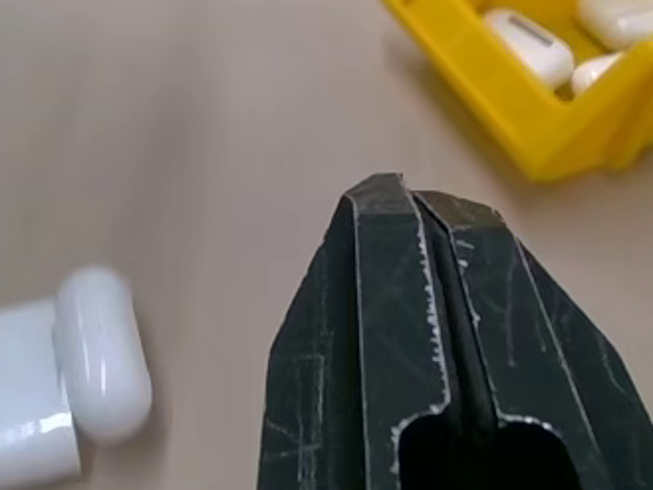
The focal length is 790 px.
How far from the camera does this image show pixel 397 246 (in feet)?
0.235

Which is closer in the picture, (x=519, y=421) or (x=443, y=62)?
(x=519, y=421)

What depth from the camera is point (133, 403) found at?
0.683 ft

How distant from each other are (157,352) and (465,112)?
0.167 metres

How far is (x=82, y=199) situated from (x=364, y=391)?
231mm

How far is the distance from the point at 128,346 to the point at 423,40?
0.581 feet

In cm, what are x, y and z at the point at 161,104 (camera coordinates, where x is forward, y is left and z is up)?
(30.9, 6.5, 5.6)

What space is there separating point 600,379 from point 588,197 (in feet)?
0.855

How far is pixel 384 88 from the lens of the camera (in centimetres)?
33.5

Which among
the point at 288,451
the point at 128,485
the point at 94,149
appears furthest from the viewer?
the point at 94,149

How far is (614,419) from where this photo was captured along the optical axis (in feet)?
0.202

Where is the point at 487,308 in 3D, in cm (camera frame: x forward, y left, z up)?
(6.7, -1.4, -0.5)

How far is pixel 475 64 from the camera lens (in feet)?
0.984

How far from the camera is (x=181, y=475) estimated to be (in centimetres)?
22.2

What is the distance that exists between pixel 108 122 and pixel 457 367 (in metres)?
0.260

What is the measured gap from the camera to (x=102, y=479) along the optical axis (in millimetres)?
218

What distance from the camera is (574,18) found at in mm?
384

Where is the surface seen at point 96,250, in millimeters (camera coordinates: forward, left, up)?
(261, 75, -2)

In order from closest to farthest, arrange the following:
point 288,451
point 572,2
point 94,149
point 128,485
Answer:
1. point 288,451
2. point 128,485
3. point 94,149
4. point 572,2

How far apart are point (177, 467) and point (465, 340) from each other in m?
0.174

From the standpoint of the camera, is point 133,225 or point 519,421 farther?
point 133,225

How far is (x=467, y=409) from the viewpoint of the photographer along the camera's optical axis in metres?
0.062

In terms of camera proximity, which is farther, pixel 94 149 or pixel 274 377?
pixel 94 149
